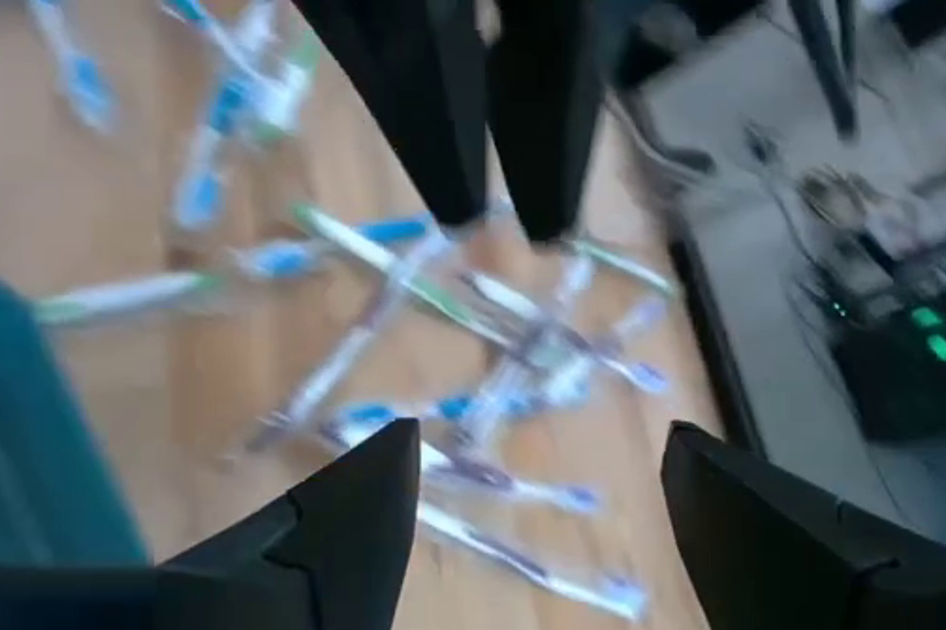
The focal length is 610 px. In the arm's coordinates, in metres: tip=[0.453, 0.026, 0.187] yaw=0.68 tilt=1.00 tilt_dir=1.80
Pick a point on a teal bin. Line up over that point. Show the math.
Teal bin: pixel (2, 497)
Spot straight below the gripper: (245, 570)
Offset right in the image ≈ -0.088 m
Offset up in the image ≈ 0.016 m
Image right, in the arm's axes = (cos(yaw), sin(yaw)) = (cos(0.68), sin(0.68)) = (0.778, 0.629)
Image up, in the arm's axes = (-sin(yaw), cos(yaw)) = (-0.629, 0.778)
Move = offset right × image right + offset up × image up = -0.088 × (0.778, 0.629) + 0.016 × (-0.629, 0.778) = (-0.079, -0.043) m
Goal = tip + move = (0.453, 0.026) + (-0.079, -0.043) = (0.374, -0.017) m
Distance to move = √((-0.079)² + (-0.043)²) = 0.090 m
Lined up already (within 0.02 m)? 0.090 ≥ 0.02, so no
